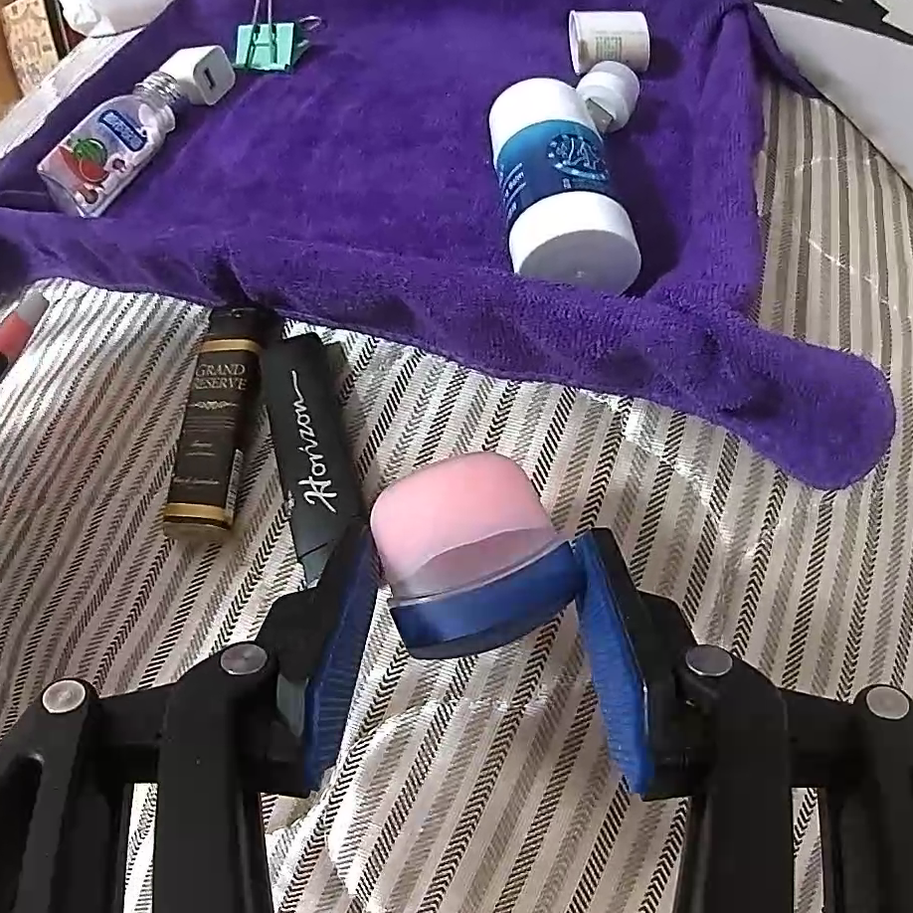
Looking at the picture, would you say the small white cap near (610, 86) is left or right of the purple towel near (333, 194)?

Right.

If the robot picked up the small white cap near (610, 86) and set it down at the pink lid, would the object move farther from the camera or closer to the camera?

Closer.

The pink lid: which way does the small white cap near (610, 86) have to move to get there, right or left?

Left.

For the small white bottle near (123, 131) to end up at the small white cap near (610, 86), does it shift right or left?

Right.

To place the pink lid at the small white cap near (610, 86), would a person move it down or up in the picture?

Up.

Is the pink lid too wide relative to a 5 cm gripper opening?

No.

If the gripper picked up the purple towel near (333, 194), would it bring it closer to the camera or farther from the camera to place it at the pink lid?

Closer.

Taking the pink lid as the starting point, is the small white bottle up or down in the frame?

Up.

